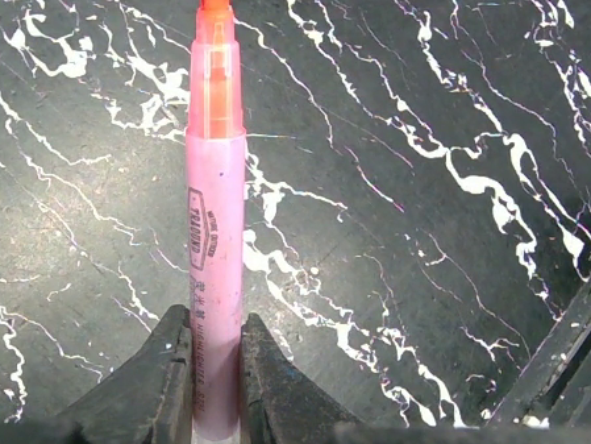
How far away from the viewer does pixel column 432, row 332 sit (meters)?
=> Close to 0.351 m.
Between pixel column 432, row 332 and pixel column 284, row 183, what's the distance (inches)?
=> About 5.0 in apart.
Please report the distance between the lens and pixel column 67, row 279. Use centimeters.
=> Looks like 26.8 cm.
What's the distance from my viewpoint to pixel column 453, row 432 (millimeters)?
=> Roughly 35 mm.
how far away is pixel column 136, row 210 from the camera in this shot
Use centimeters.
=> About 28.9 cm from the camera.
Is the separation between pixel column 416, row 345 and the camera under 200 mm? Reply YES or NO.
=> NO
